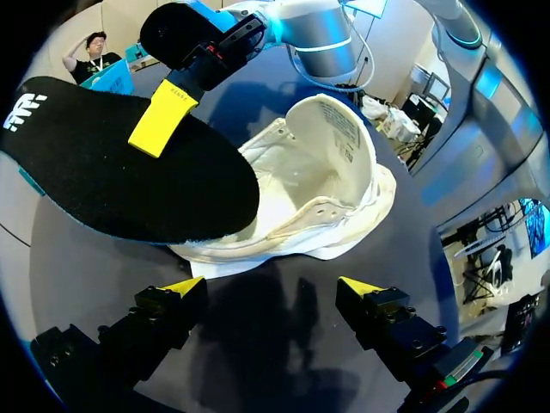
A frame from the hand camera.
The point at [292, 364] is how far from the camera in inches? Write numbers in words.
Six inches
Give me the range from the camera to the point at [245, 282]. In inches, please. Write numbers in words.
Seven inches
Camera distance of the point at [221, 353] in inches? Write numbers in words.
Six inches
How far from the point at [215, 114] is the point at [307, 135] in inches? Write numbers in words.
Ten inches
How far is it from the point at [292, 364] over to the point at [168, 253] in inches? Write numbers in words.
Eight inches
I need to know if the point at [215, 114] is closer than 20 inches to the camera. (yes/no)
Yes
